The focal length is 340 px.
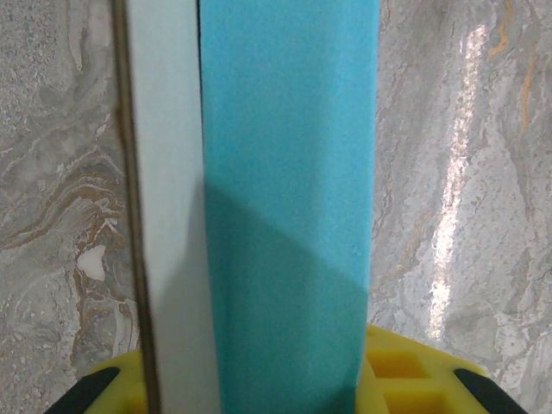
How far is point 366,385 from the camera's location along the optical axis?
57 millimetres

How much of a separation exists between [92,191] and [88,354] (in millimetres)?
102

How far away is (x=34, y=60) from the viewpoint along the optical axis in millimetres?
186

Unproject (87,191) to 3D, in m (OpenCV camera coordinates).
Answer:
(-0.111, -0.009, 0.193)

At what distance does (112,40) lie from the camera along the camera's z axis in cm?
18.1

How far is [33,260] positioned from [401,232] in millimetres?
215

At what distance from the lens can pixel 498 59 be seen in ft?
0.55

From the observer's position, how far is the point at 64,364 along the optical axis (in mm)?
209

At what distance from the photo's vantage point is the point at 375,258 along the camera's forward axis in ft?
0.60

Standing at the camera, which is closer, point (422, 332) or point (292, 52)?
point (292, 52)

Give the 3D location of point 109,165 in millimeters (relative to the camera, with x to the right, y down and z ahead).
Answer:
(-97, -24, 190)

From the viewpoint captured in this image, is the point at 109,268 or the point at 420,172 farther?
the point at 109,268

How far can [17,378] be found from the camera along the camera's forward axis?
213 millimetres

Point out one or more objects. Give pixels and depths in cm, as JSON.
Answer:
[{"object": "blue panel", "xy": [285, 172], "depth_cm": 5.5}]

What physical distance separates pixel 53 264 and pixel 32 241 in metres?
0.02

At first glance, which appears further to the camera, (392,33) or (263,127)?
(392,33)

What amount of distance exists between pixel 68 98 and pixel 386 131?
175mm

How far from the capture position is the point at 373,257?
7.24 inches
